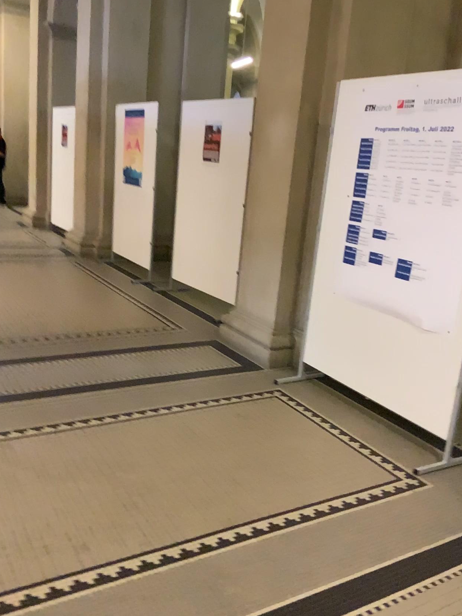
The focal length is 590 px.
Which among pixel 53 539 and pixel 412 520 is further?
pixel 412 520

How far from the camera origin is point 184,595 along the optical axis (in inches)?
77.0

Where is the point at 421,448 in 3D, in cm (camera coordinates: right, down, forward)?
(101, 75, 315)

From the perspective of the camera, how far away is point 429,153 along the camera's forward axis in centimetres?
297

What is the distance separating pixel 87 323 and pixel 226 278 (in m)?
1.17

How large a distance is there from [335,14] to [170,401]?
264 cm

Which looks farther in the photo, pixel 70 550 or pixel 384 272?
pixel 384 272

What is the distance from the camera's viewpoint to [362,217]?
3.42 meters

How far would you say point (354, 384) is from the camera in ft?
11.6

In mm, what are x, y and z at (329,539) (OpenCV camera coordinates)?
(387, 913, 2335)

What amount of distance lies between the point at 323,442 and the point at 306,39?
259 cm

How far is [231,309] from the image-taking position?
4695 mm

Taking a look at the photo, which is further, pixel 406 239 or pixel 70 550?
pixel 406 239

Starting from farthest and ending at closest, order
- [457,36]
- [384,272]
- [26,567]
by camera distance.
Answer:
[457,36], [384,272], [26,567]

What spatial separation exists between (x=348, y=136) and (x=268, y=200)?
2.86 feet

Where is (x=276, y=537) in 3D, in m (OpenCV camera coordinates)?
(0.18, 0.90, 2.32)

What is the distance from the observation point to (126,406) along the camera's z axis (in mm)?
3317

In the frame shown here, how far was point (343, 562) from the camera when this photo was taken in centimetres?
220

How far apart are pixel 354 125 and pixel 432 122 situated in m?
0.57

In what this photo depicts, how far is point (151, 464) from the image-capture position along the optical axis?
274 cm

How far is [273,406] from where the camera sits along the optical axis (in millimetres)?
3521

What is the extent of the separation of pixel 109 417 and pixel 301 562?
1382mm

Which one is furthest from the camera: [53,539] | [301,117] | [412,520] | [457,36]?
[457,36]
